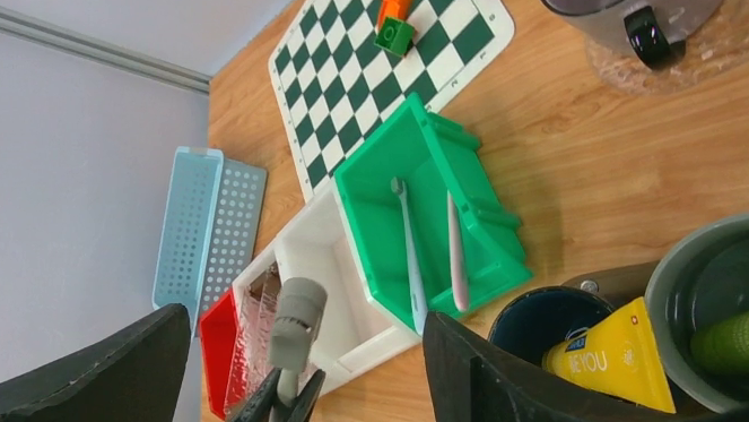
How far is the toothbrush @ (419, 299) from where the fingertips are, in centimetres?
29.2 centimeters
